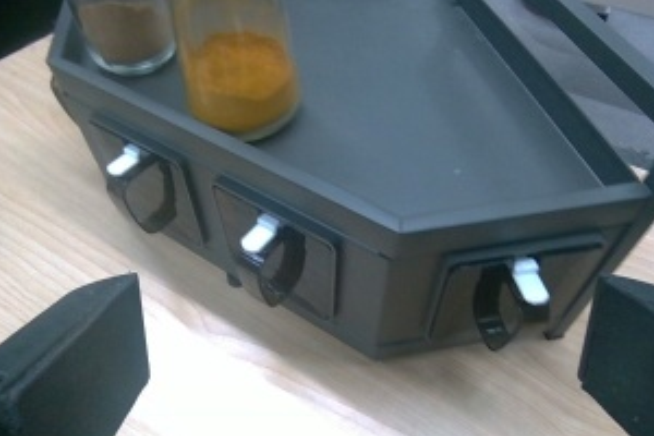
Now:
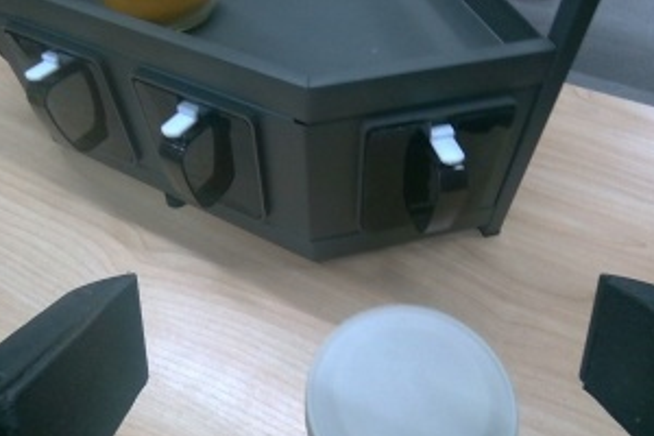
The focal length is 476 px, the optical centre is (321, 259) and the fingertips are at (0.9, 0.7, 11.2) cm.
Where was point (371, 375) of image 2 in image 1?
out of view
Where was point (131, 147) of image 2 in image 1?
[200, 231]
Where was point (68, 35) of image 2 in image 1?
[152, 134]
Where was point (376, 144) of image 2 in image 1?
[457, 276]
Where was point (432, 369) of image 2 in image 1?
out of view
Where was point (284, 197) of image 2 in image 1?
[354, 305]
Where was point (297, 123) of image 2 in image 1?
[382, 256]
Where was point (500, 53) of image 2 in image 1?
[595, 199]
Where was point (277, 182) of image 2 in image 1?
[350, 293]
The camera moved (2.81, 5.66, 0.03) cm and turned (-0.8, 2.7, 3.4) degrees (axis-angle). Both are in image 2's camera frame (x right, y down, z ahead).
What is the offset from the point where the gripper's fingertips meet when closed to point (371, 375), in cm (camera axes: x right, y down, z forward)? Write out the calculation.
Same point in image 1: out of view, so can't triangulate
Estimated depth ≈ 12.6 cm
Right of the camera = (x - centre x) * depth / focal length = (371 - 321) * 12.6 / 476 = 1.3 cm
Down from the camera = (y - centre y) * depth / focal length = (375 - 259) * 12.6 / 476 = 3.1 cm
From the fingertips = (right, down, depth) - fingertips = (1.3, 3.1, 12.6) - (0.9, 0.7, 11.2) = (0.4, 2.4, 1.4) cm
Would the fingertips close on that exact spot? no
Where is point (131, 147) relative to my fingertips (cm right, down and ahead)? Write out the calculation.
Same point in image 1: (200, 231)
Lens distortion: small
Corrected for the turn = (200, 231) rotated by (0.8, -2.7, -3.4) degrees = (174, 232)
Shift in y = 232 - 147 = 85 px
Pixels from centre = 232 - 259 = -27 px
Depth = (focal length * move down - pixels from centre * move ahead) / shift = (476 * 5.66 - (-27) * 0.03) / 85 = (2694.16 - (-0.81)) / 85 = 2694.97 / 85 = 31.7 cm
Right of the camera = (x - centre x) * depth / focal length = (131 - 321) * 31.7 / 476 = -12.7 cm
Down from the camera = (y - centre y) * depth / focal length = (147 - 259) * 31.7 / 476 = -7.5 cm
From the fingertips = (right, down, depth) - fingertips = (-12.7, -7.5, 31.7) - (0.9, 0.7, 11.2) = (-13.6, -8.2, 20.5) cm
Would the fingertips close on that exact spot? no
